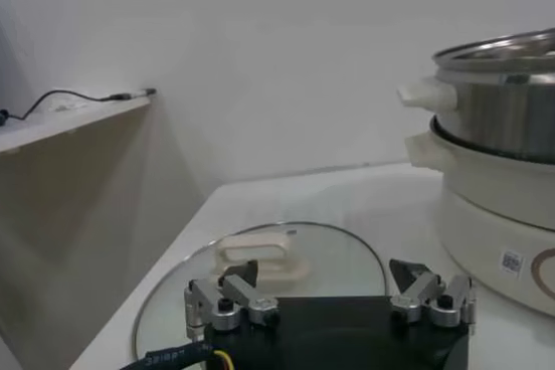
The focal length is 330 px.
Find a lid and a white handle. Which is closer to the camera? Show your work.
Lid: at (332, 264), depth ≈ 40.1 cm
White handle: at (430, 96), depth ≈ 29.6 cm
Depths: 29.6 < 40.1
Answer: white handle
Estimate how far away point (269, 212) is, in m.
0.563
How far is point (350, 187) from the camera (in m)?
0.604
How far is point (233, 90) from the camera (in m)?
0.650
